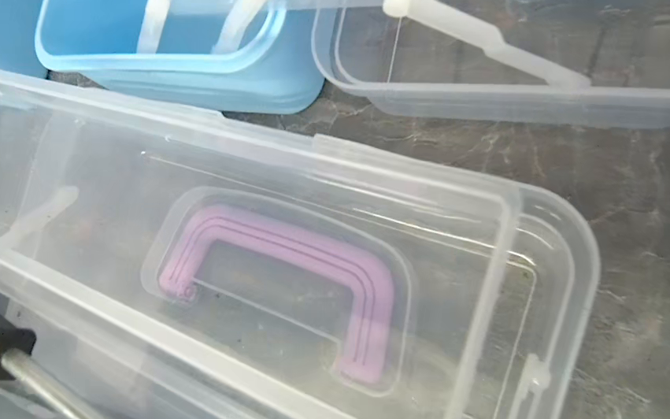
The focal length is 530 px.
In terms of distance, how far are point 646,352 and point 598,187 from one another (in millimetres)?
63

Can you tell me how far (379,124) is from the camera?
0.895 ft

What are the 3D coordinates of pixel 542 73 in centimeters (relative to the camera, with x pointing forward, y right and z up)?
(24.7, 8.8, 5.4)

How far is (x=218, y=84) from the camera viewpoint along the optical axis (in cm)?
24.8

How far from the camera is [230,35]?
0.745ft

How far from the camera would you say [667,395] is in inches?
8.32

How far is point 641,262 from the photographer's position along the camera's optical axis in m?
0.224

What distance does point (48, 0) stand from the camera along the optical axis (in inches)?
10.35

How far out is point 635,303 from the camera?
0.221 meters

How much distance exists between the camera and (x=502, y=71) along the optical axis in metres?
0.258

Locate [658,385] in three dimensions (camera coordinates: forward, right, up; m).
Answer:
(0.213, 0.119, -0.062)

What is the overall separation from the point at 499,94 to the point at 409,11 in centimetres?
7.5

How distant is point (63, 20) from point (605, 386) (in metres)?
0.295

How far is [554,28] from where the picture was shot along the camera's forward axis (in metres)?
0.254

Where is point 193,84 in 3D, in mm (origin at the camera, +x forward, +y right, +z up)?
(253, -70, 56)

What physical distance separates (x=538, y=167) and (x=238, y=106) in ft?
0.492
